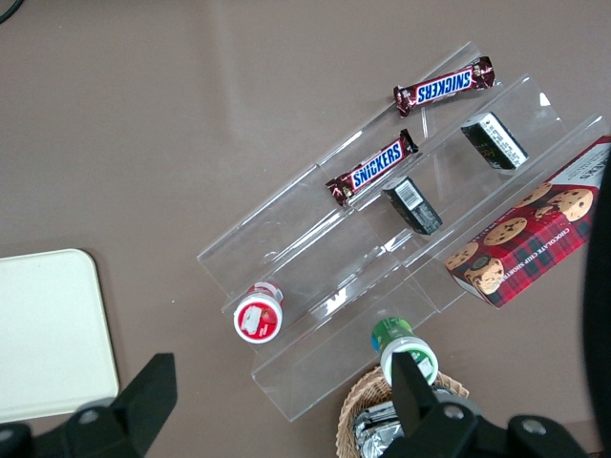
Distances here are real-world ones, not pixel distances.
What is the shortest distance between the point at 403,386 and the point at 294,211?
466 millimetres

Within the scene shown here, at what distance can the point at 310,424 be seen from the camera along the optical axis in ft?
2.015

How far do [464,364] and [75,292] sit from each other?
24.32 inches

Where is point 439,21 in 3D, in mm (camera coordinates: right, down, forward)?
(190, -303, 564)

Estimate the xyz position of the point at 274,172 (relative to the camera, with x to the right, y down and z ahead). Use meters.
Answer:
(-0.056, -0.083, 0.579)

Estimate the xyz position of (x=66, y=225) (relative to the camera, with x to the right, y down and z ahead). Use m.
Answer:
(-0.372, -0.001, 0.579)

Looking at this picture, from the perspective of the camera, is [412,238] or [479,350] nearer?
[412,238]

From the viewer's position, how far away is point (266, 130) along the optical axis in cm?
57.5

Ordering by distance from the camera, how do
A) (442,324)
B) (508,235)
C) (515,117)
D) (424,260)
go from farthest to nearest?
(442,324) > (515,117) > (424,260) > (508,235)

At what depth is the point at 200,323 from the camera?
59.8cm

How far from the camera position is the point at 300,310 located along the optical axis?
1.956 ft

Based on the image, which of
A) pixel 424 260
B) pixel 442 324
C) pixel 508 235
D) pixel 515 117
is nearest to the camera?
pixel 508 235

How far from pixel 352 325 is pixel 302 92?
1.141 ft

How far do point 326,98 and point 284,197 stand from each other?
0.163 meters

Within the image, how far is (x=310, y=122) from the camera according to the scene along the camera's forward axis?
574 millimetres

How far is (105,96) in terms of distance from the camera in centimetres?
56.5

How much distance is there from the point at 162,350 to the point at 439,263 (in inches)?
17.27

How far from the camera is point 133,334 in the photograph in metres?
0.597

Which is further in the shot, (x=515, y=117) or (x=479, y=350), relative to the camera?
(x=479, y=350)

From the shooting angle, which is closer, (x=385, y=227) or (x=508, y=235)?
(x=508, y=235)

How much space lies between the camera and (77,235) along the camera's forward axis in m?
0.580

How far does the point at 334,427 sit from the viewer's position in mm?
617

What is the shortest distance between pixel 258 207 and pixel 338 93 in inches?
8.27
